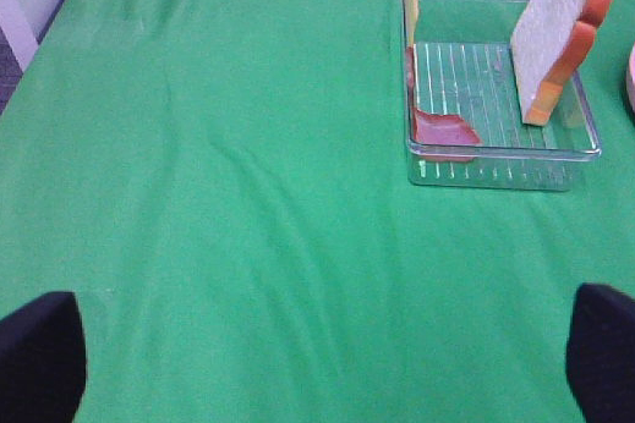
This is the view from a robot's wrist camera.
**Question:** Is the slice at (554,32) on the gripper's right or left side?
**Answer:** Right.

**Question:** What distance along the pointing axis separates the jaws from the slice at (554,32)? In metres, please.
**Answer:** Estimated 0.363m.

